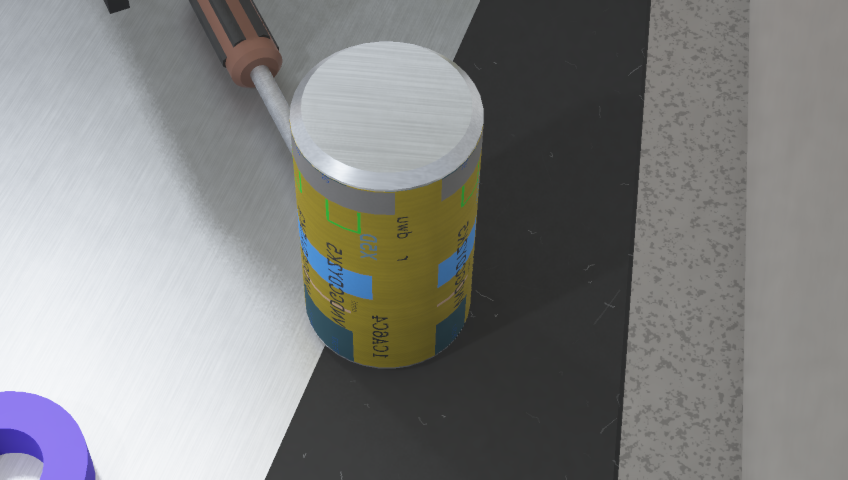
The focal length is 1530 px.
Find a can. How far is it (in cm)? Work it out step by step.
Location: (387, 200)
Opposite edges: (297, 205), (477, 205)
Apparent size = 477 − 297 = 180 px
Real size ≈ 6.4 cm
Distance from the camera = focal length × real size ÷ apparent size = 1530 × 6.4 ÷ 180 = 54.4 cm
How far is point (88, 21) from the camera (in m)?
0.704
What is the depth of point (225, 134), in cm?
66.6
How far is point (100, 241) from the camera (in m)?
0.632
